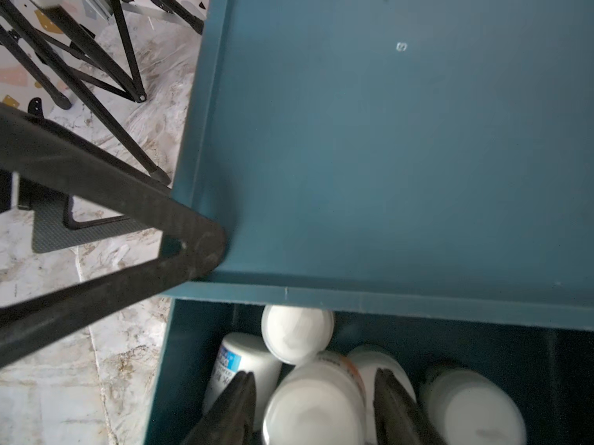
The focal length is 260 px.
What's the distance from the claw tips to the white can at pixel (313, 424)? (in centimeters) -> 1.5
